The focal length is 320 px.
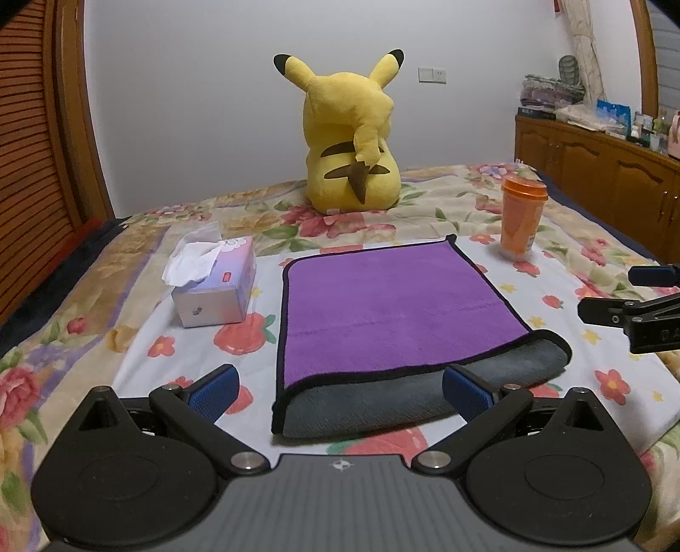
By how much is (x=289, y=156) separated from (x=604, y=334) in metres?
1.643

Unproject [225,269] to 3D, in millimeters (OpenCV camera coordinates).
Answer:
(-155, -32, 393)

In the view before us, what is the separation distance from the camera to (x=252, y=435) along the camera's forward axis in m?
0.255

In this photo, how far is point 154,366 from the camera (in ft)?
1.064

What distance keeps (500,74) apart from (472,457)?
2.151 m

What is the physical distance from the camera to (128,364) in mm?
323

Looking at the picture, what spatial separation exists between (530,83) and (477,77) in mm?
346

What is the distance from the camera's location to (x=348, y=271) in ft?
1.577

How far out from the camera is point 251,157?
5.127 feet

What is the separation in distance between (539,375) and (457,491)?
28.6 cm

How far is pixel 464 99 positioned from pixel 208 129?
1.470 m

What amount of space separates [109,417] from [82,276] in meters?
0.661

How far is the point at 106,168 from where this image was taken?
1392mm

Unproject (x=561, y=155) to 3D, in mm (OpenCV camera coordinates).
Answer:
(1190, -755, 1303)

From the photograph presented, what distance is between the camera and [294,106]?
144.7 centimetres

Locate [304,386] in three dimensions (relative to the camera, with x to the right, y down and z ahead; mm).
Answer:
(-31, 74, 243)

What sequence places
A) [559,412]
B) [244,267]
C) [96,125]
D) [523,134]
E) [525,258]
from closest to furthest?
1. [559,412]
2. [244,267]
3. [525,258]
4. [96,125]
5. [523,134]

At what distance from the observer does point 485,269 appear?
0.472m

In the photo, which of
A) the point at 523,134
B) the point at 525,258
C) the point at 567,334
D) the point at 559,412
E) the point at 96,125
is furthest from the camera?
the point at 523,134

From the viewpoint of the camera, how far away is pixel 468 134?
1648mm

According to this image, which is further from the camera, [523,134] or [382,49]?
[523,134]

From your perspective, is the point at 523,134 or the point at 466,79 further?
the point at 523,134
